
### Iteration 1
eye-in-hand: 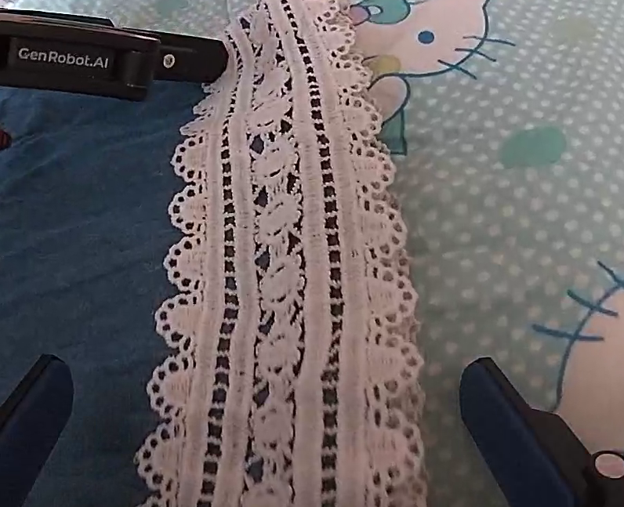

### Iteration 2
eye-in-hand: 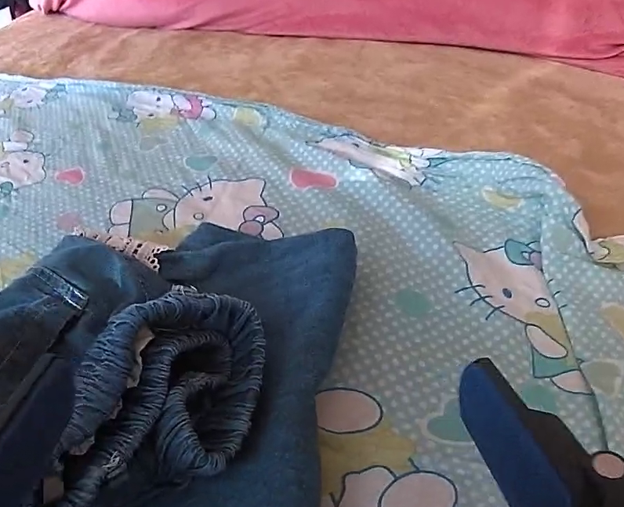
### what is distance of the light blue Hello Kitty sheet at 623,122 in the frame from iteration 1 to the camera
around 13.8 centimetres

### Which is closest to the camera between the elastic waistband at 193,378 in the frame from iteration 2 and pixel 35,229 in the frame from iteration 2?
the elastic waistband at 193,378 in the frame from iteration 2

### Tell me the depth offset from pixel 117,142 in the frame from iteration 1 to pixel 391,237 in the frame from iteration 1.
around -4.6 centimetres

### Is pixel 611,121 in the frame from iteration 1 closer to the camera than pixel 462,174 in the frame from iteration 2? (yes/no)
yes

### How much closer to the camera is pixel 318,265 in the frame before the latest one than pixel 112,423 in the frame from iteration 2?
4.2 centimetres

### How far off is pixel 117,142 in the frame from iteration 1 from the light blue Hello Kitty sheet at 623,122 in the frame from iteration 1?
around 18.6 centimetres

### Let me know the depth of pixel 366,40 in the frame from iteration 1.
around 18.6 centimetres

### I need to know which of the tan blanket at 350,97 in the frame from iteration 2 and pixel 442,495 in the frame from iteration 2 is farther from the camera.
the tan blanket at 350,97 in the frame from iteration 2

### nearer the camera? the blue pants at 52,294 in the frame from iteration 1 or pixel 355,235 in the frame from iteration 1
pixel 355,235 in the frame from iteration 1

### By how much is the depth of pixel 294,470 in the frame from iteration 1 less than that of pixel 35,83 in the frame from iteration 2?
43.1 centimetres

